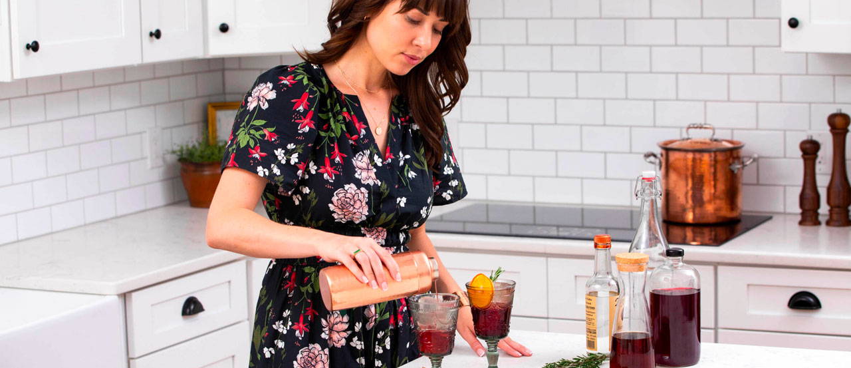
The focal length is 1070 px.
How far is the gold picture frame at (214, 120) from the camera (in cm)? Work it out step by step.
Edges: (215, 102), (215, 143)
Physical span ≈ 16.2 cm
Span in the image = 143 - 102 = 41 px
Distance from the camera = focal length · physical span / span in the image = 1070 · 16.2 / 41 = 422.8 cm
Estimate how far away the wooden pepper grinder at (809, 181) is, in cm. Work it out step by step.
Edges: (809, 137), (809, 226)
Physical span ≈ 28.9 cm
Span in the image = 226 - 137 = 89 px
Distance from the camera = focal length · physical span / span in the image = 1070 · 28.9 / 89 = 347.4 cm
